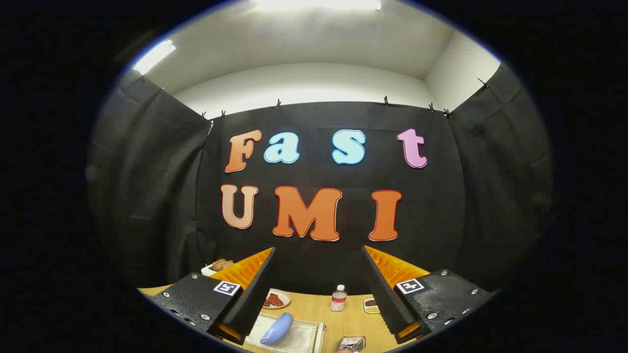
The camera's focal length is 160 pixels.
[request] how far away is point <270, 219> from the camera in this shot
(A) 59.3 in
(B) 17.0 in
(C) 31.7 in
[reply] C
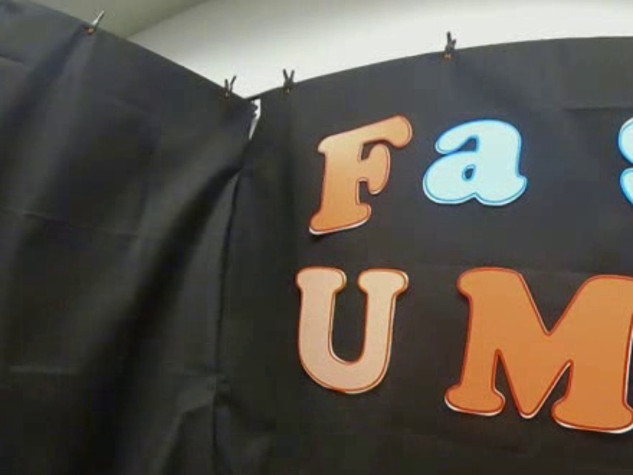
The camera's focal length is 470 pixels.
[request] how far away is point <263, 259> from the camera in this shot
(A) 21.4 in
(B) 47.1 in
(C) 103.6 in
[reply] B
